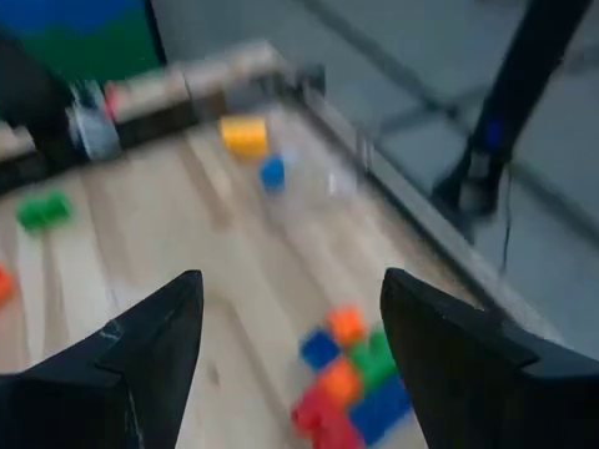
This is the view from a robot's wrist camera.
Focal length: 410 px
Between point <360, 252> and point <295, 403>, the nearer to the camera turns out to be point <295, 403>.
In this photo, of point <473, 149> and point <21, 275>, the one closer to the camera is point <21, 275>.
Of point <61, 59> and point <377, 312>, nearest the camera position is point <377, 312>.
The picture puts point <568, 191> at a depth of 1688 mm.
